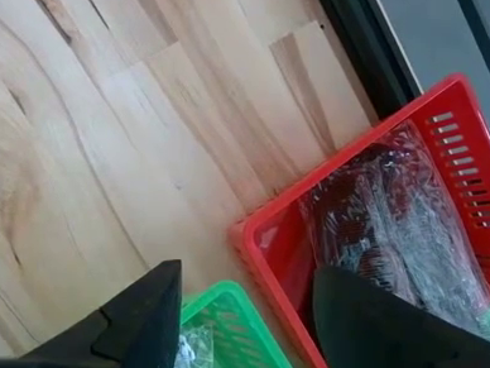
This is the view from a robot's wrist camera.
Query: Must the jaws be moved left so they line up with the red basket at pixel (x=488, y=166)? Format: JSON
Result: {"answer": false}
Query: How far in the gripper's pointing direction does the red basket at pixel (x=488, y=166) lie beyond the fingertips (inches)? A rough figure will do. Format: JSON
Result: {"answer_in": 5}
